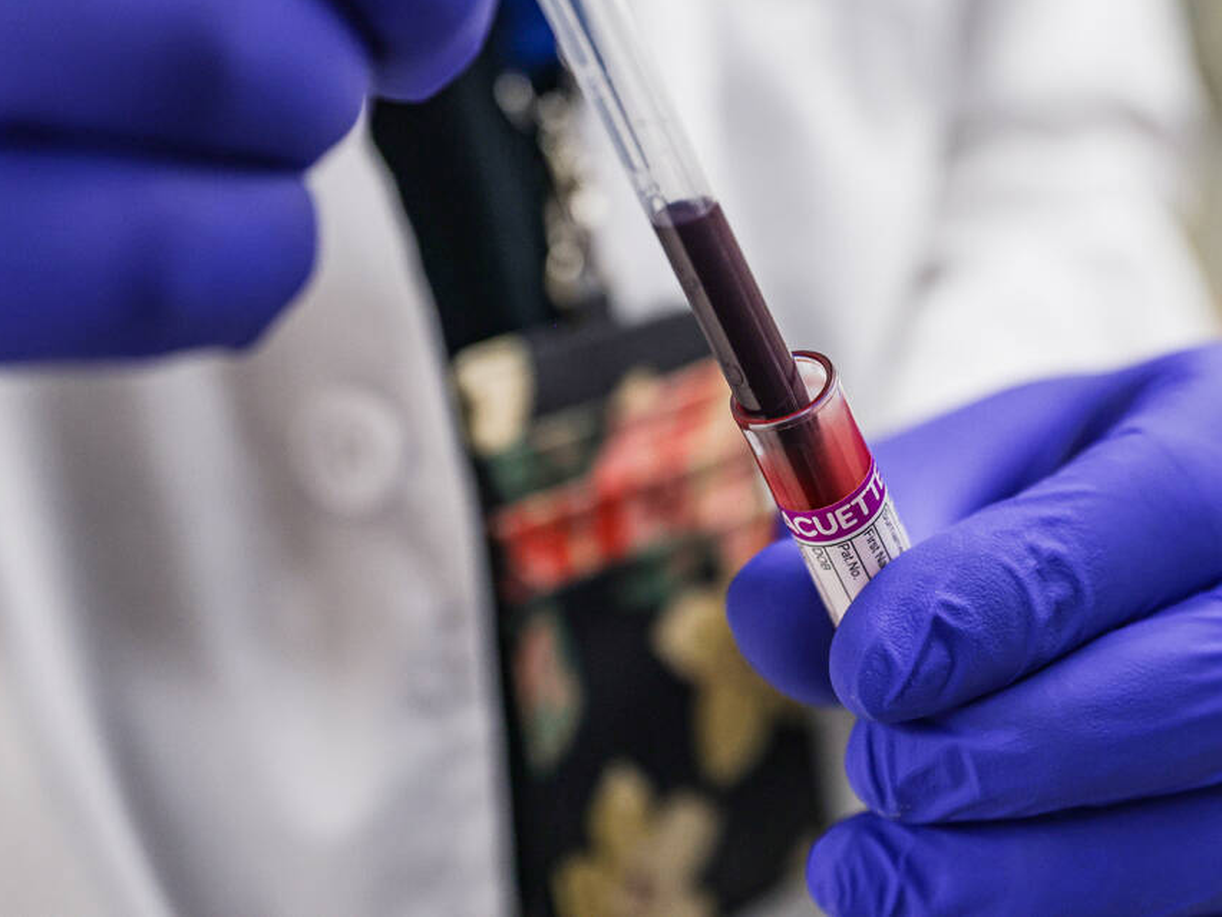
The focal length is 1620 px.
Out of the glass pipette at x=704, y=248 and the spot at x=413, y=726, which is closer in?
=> glass pipette at x=704, y=248
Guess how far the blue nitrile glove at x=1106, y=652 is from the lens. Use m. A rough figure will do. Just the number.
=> 0.20
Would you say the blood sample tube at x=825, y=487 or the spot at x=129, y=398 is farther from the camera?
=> spot at x=129, y=398
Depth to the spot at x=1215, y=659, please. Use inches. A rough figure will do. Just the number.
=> 8
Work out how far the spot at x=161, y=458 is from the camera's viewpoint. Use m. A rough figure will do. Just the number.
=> 0.25
